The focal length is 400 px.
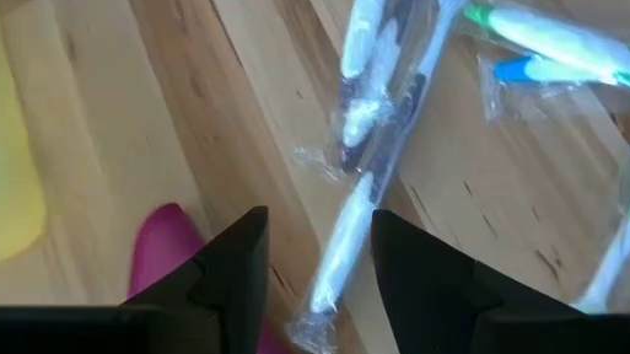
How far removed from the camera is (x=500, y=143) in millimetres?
173

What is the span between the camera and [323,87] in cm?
18.7

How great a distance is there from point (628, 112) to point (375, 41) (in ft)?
0.348

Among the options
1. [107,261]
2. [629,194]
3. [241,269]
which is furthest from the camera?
[107,261]

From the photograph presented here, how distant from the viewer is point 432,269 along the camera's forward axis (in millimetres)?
74

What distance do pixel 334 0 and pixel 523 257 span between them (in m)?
0.142

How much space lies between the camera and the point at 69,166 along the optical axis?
19.6 cm

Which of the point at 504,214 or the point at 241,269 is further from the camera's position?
the point at 504,214

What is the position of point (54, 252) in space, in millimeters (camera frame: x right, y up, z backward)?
(-130, -38, -190)

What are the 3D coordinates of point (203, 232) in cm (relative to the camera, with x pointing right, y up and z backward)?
(-5.2, -2.6, -18.3)

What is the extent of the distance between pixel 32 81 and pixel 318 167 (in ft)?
0.552

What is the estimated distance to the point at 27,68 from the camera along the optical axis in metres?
0.209

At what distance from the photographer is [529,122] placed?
173 millimetres

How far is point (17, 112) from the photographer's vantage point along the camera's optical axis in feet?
0.661

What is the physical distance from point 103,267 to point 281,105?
116 millimetres

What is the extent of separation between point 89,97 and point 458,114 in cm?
18.5

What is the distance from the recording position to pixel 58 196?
0.195 meters

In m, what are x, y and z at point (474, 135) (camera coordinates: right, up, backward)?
(0.068, 0.018, -0.175)

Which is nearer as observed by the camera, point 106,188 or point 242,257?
point 242,257

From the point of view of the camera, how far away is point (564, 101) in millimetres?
173

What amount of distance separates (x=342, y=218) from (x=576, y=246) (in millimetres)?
92

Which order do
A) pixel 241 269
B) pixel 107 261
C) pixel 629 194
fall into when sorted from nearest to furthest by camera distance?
pixel 241 269 → pixel 629 194 → pixel 107 261

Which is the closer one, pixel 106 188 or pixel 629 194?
pixel 629 194
